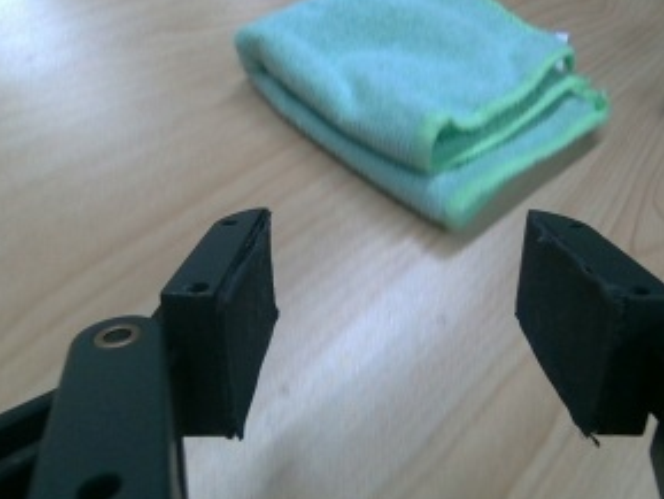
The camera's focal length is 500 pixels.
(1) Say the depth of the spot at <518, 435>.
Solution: The depth is 0.142 metres.
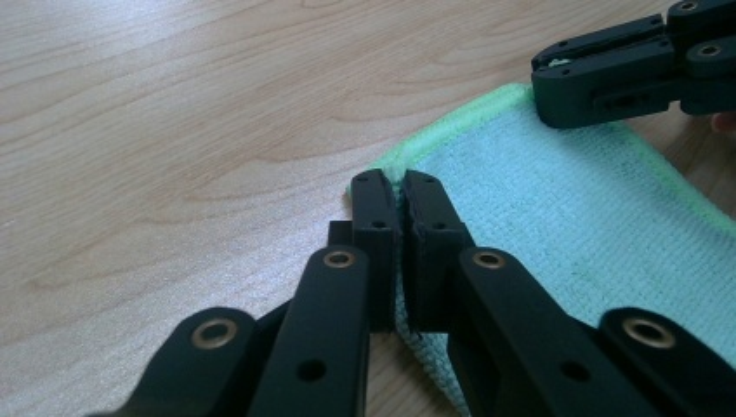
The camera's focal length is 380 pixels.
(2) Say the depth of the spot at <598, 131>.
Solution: The depth is 0.145 metres.
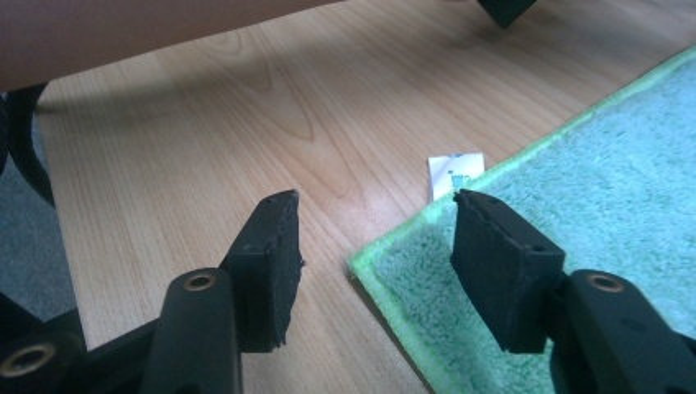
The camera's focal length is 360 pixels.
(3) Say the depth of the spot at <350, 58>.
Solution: The depth is 0.181 metres.
